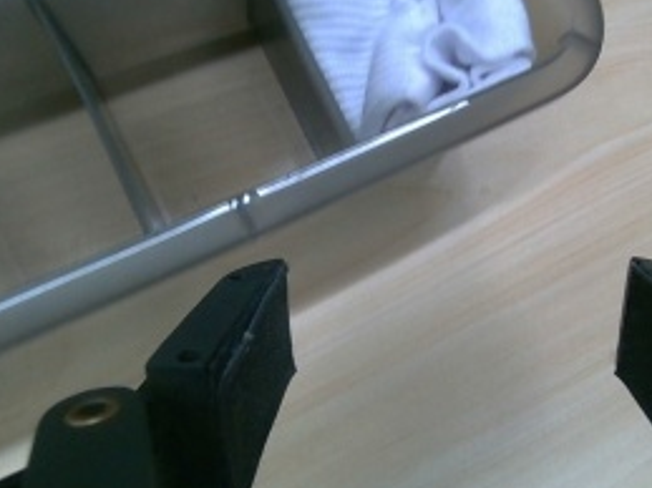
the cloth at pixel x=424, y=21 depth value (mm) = 158
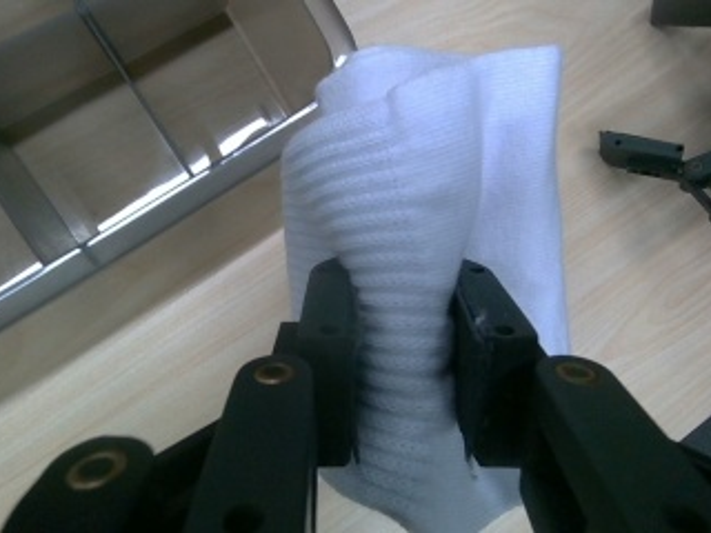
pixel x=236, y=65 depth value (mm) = 224
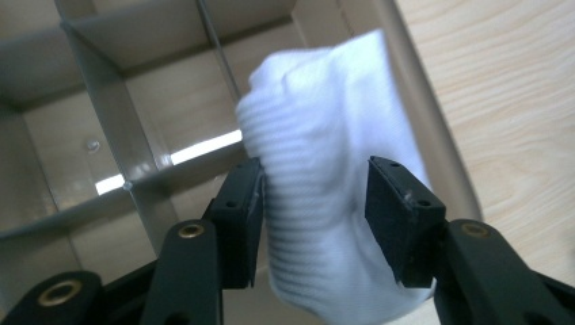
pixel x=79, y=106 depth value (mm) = 170
